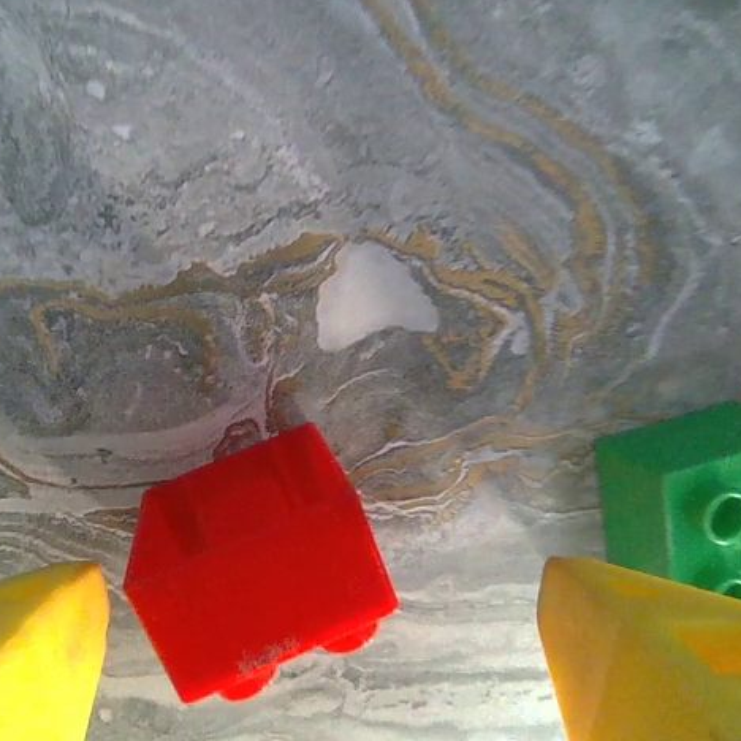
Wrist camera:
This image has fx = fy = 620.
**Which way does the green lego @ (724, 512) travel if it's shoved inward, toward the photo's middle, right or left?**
left

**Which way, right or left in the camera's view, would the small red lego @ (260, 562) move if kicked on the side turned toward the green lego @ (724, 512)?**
left

